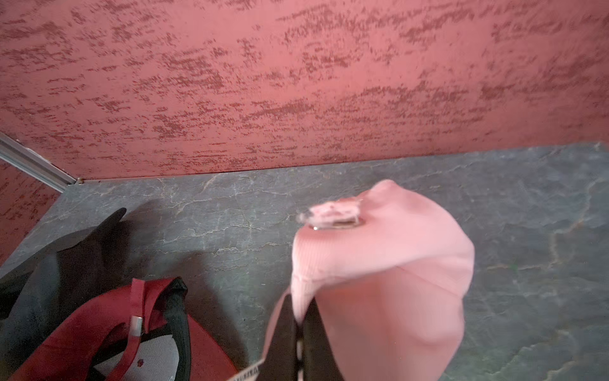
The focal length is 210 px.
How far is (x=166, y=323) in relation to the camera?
27.8 centimetres

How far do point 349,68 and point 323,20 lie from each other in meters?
0.06

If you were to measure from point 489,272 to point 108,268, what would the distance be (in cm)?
60.3

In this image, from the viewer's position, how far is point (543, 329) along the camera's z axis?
231 millimetres

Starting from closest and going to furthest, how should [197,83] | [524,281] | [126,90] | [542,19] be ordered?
[542,19]
[524,281]
[197,83]
[126,90]

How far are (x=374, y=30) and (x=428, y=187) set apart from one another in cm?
23.4

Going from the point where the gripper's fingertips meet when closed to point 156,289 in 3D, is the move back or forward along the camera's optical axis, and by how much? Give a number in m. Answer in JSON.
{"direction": "forward", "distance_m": 0.169}

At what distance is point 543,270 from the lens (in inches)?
10.20

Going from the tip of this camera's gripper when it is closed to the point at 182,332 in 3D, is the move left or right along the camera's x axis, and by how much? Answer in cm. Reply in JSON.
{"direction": "left", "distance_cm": 14.6}

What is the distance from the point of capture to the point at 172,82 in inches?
12.90

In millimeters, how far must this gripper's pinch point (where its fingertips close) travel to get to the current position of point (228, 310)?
261

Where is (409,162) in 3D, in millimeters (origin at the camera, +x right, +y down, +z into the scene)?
(195, -40, 384)

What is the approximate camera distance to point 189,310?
316mm

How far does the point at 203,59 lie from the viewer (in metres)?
0.29

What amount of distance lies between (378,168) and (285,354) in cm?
36.7

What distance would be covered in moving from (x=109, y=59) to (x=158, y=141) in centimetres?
15.6

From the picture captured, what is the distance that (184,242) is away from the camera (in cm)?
38.7

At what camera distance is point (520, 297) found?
9.81 inches

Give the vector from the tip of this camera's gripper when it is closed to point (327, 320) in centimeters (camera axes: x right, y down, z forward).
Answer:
(1.4, 1.7, 2.1)

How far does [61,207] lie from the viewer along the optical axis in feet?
1.71

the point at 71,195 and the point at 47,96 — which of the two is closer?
the point at 47,96

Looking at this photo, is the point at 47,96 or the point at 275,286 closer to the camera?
the point at 275,286

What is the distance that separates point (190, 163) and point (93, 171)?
1.027 ft

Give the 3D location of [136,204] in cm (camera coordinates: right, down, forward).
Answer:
(-36.0, 3.7, 46.8)

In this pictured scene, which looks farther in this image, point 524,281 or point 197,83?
point 197,83

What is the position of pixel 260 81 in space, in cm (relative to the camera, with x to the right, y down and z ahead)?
(-5.8, -14.2, 31.0)

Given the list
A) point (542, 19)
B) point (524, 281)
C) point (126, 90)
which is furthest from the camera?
point (126, 90)
